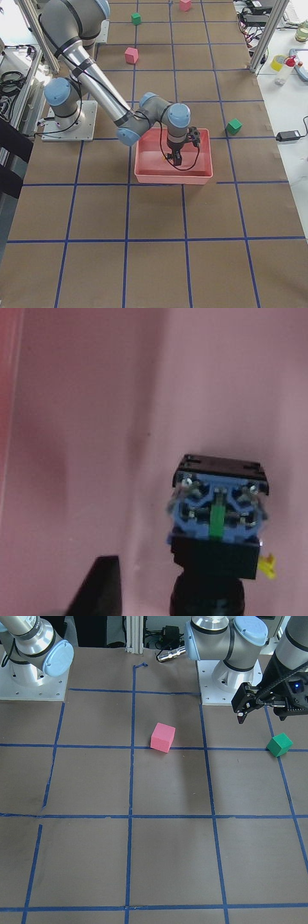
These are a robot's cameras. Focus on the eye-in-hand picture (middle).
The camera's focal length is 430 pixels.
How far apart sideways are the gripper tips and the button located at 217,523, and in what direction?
It's 1.1 centimetres left.

